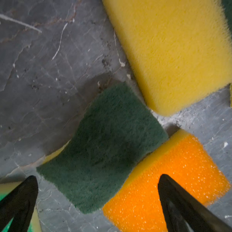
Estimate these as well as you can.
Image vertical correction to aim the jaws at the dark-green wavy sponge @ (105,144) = up
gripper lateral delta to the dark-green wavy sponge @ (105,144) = right: 0.008m
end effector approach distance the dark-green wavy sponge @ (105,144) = 0.029m
